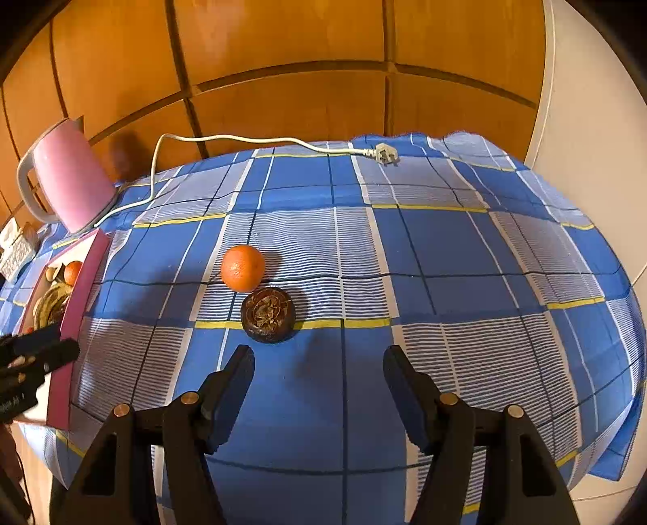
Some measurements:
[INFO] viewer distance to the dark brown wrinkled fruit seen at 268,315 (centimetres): 17.4
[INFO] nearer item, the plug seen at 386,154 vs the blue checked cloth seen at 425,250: blue checked cloth
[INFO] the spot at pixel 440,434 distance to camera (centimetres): 6.0
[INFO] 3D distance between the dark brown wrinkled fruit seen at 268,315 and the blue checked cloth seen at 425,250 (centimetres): 16.5
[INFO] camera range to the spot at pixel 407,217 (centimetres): 26.8
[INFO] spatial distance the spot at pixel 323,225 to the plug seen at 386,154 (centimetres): 18.7
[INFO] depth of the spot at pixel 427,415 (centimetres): 6.6
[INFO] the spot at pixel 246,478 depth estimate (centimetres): 11.6
